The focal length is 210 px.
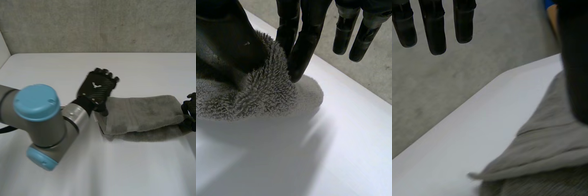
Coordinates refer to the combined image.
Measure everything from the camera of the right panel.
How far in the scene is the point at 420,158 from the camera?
494mm

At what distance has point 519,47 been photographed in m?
1.080

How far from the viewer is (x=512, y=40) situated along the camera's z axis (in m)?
1.047

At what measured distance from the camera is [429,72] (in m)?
0.713

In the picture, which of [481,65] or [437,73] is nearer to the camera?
[437,73]

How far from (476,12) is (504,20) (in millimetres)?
172

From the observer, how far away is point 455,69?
0.789m

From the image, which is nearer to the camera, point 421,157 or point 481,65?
point 421,157

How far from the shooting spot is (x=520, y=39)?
1093 millimetres

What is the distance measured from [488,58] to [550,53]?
522 millimetres

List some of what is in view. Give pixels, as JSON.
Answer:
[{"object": "cloth", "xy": [564, 182]}]

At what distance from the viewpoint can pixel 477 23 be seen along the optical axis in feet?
2.964

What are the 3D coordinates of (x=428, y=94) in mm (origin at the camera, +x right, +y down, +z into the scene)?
(-213, -11, 697)

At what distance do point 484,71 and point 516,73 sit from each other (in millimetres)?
154

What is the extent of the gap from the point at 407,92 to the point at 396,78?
5.7 centimetres

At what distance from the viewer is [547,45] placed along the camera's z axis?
1268 millimetres

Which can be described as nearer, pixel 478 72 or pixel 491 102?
pixel 491 102

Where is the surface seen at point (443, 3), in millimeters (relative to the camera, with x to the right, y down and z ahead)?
(-180, -365, 794)
